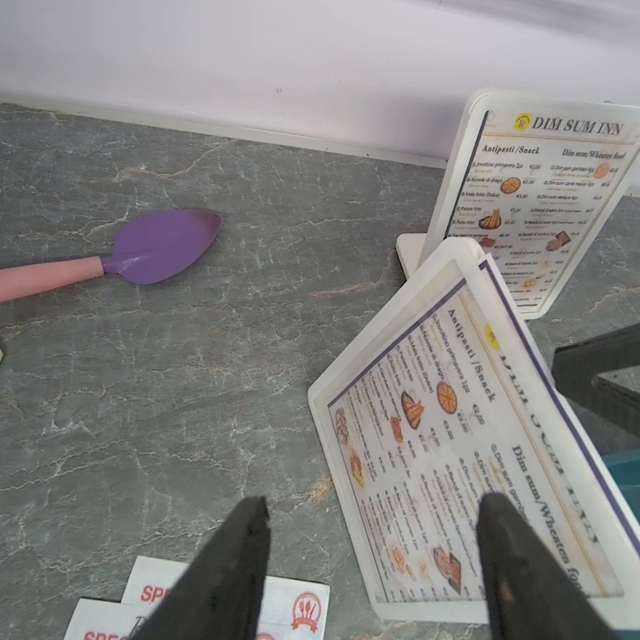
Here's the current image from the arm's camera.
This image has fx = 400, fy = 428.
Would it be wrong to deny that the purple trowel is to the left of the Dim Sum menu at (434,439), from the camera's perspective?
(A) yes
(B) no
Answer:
A
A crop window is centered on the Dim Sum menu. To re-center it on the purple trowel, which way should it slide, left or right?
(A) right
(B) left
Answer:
B
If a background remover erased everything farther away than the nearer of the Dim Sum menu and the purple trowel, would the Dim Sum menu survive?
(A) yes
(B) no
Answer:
A
